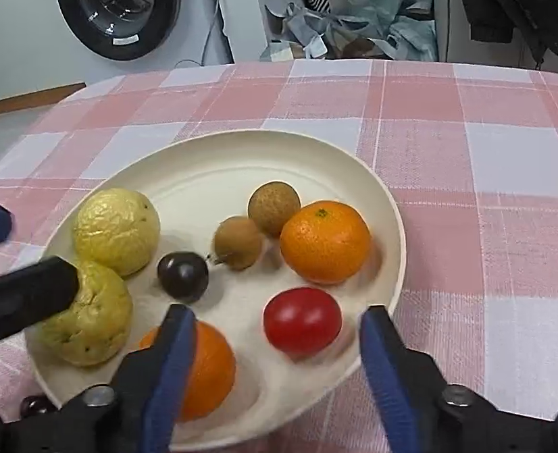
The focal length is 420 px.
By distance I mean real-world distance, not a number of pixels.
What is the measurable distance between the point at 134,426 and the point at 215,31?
4.126 ft

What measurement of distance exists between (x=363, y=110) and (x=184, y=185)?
145mm

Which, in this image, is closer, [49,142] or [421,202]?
[421,202]

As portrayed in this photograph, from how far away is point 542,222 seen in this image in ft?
0.642

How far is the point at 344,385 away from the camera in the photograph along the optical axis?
16.1cm

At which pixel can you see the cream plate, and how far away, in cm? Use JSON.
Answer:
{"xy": [386, 215], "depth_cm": 19.1}

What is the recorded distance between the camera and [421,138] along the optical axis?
266 mm

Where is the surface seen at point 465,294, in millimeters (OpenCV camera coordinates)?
(87, 32, 178)

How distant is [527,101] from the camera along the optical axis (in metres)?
0.276

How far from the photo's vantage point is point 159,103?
0.377m

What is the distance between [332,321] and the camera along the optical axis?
0.158 m

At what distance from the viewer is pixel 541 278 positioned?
0.173 m

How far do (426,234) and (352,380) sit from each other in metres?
0.089

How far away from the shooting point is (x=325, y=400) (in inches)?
6.20

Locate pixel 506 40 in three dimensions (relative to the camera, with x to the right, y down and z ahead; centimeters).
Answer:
(45.8, -37.1, 68.0)

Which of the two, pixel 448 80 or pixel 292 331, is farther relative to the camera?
pixel 448 80

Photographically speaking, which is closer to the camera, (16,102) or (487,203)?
(487,203)

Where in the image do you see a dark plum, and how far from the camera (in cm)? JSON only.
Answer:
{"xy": [182, 277], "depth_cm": 19.0}

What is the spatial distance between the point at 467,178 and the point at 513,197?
0.103 feet

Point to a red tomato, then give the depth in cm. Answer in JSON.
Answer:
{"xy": [300, 319], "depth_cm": 15.6}
